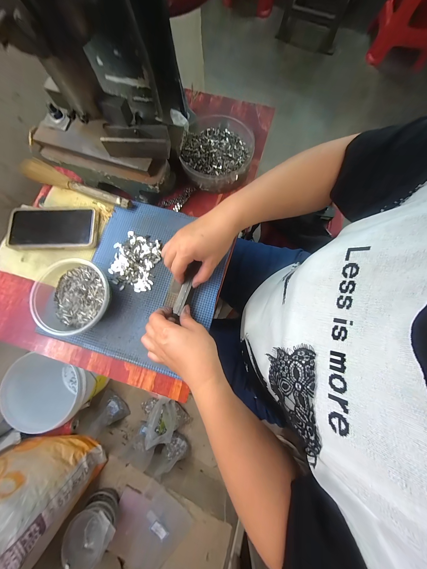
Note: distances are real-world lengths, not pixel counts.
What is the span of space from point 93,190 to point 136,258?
0.511ft

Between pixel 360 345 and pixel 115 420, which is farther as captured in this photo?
pixel 115 420

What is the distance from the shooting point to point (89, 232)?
1.147ft

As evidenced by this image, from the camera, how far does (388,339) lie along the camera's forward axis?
163mm

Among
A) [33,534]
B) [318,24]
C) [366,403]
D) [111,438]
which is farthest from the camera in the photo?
[318,24]

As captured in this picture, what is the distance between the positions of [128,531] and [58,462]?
0.389 m

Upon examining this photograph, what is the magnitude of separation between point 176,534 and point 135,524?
15.8cm

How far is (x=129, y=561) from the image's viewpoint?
0.690 m

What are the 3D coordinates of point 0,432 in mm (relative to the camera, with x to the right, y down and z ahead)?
(-789, 547, 719)

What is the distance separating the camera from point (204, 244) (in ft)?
0.878

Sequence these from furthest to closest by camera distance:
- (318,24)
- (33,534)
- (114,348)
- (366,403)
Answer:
(318,24), (33,534), (114,348), (366,403)

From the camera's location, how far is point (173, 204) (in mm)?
372

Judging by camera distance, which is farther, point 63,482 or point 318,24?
point 318,24

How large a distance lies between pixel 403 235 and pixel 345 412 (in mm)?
159

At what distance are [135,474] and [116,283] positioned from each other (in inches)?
32.72

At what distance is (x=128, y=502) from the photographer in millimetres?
714

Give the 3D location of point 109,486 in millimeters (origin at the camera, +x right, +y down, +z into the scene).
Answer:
(-385, 749, 720)

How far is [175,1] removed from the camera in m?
0.300

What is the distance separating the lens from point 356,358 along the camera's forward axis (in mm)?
171

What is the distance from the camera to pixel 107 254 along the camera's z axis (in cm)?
35.0

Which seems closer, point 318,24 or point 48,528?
point 48,528

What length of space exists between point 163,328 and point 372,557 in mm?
250

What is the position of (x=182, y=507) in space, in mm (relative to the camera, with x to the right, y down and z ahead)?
(-113, 813, 709)
